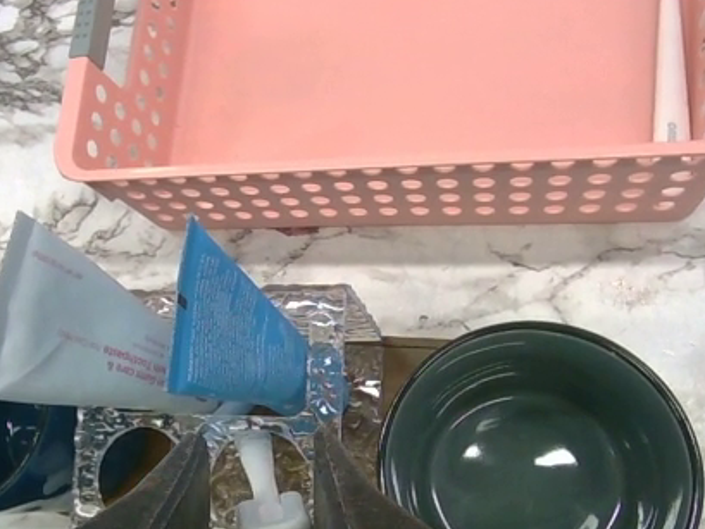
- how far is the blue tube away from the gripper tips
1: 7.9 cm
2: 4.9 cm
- 2
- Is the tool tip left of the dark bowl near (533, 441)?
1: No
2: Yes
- 2
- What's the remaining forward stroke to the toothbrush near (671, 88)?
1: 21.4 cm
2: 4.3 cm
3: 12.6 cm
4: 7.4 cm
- 1
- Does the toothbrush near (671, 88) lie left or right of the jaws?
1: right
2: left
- 1
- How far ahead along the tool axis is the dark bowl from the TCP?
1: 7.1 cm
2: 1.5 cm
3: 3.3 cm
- 1
